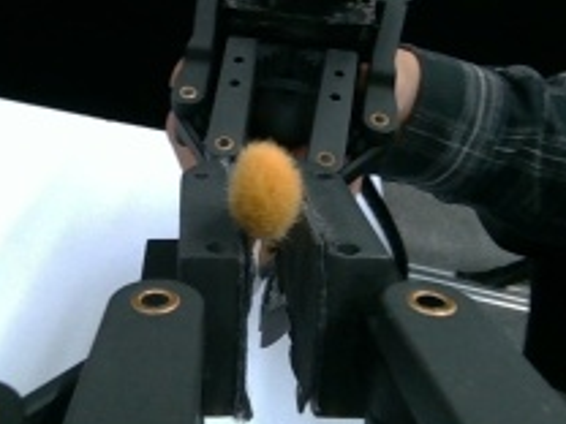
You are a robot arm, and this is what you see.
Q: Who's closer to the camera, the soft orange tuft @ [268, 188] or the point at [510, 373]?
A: the point at [510, 373]
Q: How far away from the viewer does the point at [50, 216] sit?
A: 39.9 cm
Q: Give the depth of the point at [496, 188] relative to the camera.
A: 34.5 cm
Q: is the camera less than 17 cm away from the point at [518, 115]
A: nope
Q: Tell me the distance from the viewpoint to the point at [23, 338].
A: 31.4 cm
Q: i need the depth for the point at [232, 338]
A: 8.4 cm
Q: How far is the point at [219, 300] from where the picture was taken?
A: 8.4 cm
